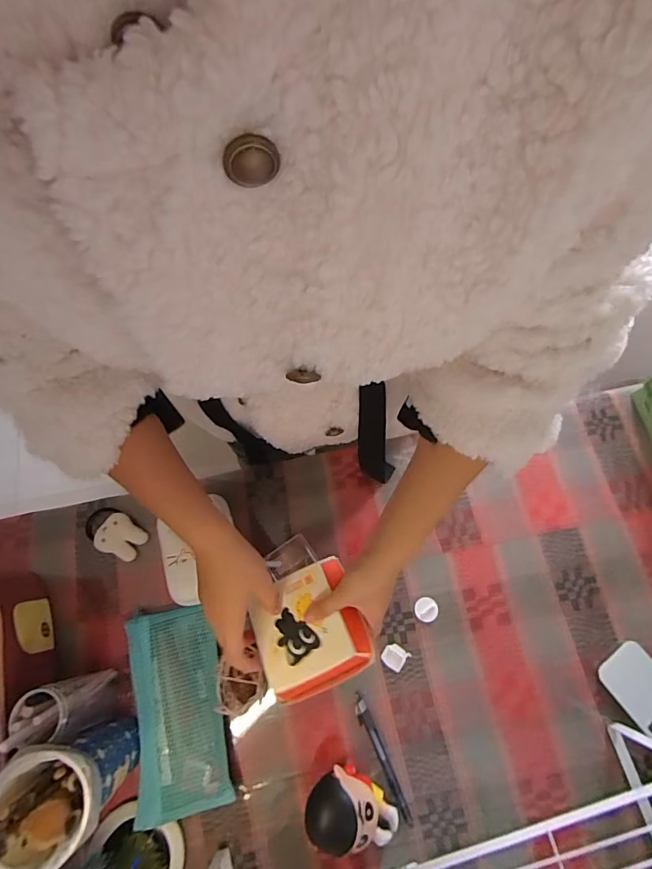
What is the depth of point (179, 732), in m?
0.48
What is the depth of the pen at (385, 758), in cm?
49.2
